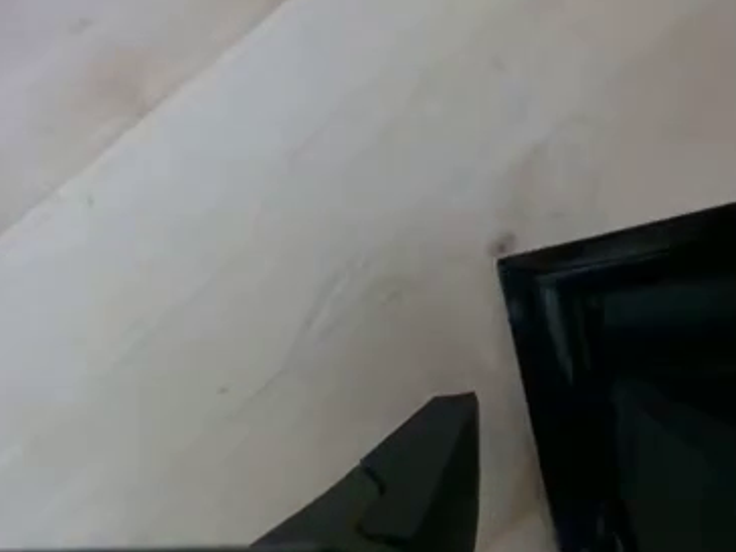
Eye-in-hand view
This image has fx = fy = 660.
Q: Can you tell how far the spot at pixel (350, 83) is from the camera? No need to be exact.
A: 0.11 metres
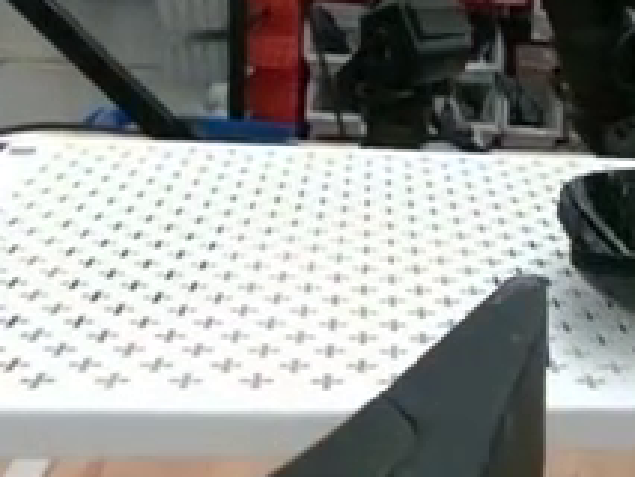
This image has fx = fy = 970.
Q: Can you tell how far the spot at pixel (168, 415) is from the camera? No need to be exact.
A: 0.22 metres
